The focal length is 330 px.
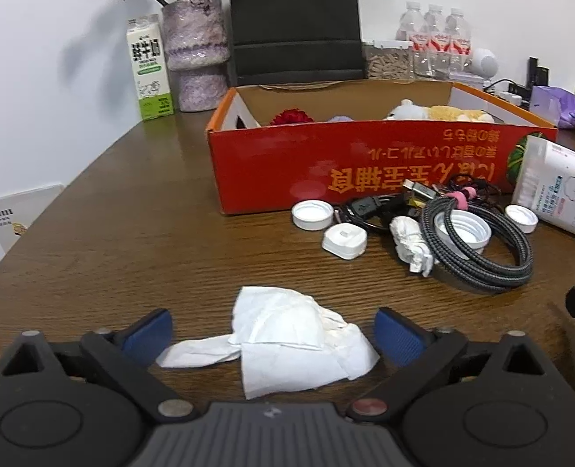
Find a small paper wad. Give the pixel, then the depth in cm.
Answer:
[410,243], 19.5 cm

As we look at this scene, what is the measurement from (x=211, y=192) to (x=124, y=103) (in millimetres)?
606

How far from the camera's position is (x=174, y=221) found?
0.277m

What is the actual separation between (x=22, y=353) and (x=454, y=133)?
11.57 inches

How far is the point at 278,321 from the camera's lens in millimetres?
143

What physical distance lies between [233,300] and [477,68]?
0.823m

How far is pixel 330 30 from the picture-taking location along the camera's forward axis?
57.0cm

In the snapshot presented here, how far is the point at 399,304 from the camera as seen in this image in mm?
183

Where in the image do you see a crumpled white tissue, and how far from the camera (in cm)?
[294, 345], 13.5 cm

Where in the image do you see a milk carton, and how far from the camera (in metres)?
(149, 70), 0.601 metres

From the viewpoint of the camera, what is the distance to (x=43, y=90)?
2.203ft

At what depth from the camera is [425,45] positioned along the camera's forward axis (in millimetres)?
629

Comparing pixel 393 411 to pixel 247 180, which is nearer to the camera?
pixel 393 411

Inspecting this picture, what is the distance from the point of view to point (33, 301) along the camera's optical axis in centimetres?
19.8

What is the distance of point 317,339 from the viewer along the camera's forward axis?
137mm

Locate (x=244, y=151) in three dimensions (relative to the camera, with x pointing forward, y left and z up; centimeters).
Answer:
(23.9, 3.1, 6.0)

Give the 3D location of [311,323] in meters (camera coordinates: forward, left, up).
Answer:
(0.143, -0.011, -0.040)

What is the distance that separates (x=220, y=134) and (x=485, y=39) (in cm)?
85.6

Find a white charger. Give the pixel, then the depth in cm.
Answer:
(344, 241), 21.9 cm

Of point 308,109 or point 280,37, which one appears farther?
point 280,37
